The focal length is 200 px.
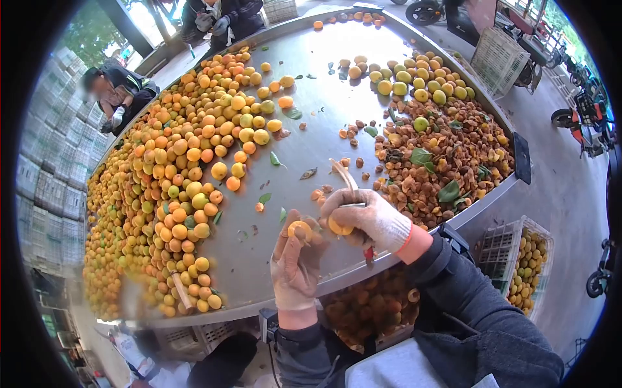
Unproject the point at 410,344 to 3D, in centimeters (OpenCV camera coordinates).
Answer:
(15.5, 25.6, 24.6)

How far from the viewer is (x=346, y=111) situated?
0.518 meters

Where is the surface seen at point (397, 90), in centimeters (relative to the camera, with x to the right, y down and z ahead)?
(23.3, -32.0, 51.0)

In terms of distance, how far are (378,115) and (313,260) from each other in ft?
1.403

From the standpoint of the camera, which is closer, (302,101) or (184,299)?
(184,299)

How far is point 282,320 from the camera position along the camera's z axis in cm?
26.9

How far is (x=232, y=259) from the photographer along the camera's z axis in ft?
1.459

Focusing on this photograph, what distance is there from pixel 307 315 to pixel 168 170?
56.1 cm

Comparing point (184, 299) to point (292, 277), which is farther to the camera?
point (184, 299)

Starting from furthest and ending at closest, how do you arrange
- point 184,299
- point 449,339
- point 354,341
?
point 354,341, point 184,299, point 449,339

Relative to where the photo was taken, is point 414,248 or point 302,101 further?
point 302,101

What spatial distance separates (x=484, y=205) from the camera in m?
0.363

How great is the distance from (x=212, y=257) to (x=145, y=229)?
11.12 inches

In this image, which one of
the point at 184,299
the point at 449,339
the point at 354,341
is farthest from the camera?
the point at 354,341

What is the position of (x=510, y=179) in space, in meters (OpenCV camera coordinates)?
(0.533, -0.046, 0.361)

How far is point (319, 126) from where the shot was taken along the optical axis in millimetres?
516

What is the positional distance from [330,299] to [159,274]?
1.810 ft

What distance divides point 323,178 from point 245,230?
22.8 cm

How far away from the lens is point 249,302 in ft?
1.315

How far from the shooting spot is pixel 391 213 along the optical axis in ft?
0.868

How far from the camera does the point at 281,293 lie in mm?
268

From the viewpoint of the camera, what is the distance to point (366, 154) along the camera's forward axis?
47.3 cm

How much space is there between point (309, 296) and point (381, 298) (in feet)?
1.140
